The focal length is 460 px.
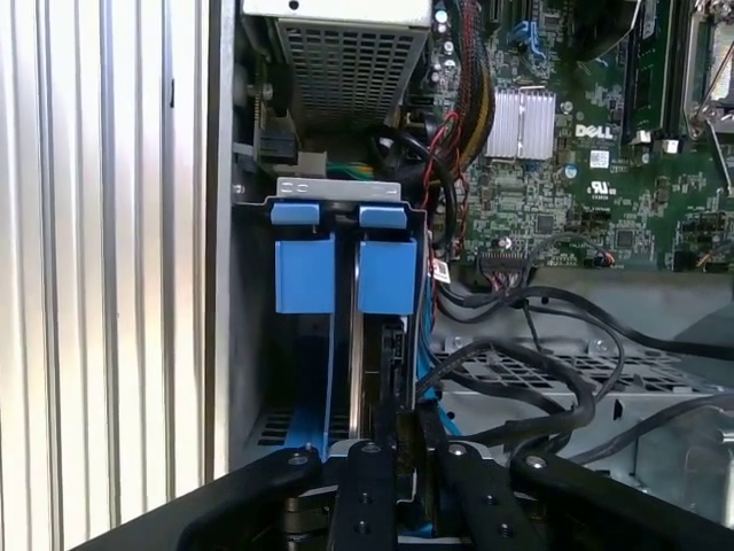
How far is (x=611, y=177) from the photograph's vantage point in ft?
1.02

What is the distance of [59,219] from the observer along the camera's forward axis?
29.2 centimetres

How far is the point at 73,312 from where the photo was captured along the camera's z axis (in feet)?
0.97

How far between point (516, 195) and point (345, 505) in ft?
0.87

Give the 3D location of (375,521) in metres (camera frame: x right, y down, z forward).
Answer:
(0.002, 0.043, 0.080)

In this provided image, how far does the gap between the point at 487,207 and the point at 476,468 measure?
231 millimetres

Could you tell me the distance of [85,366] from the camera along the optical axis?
0.981 feet

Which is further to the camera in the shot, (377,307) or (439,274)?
(439,274)

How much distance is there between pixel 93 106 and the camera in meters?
0.29

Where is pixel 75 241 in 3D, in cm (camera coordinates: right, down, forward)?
(-19.0, -2.6, 29.4)

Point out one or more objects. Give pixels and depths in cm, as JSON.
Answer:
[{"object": "motherboard", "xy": [596, 172], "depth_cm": 30.9}, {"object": "disk", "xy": [381, 357], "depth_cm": 17.5}]

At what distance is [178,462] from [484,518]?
28.5cm

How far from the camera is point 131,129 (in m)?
0.29

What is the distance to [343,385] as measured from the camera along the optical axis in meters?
0.20

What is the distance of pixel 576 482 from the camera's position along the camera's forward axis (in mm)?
92

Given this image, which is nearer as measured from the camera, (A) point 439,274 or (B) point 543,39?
(A) point 439,274

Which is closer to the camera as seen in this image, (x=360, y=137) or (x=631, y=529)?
(x=631, y=529)

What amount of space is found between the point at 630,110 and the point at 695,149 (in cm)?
5.9
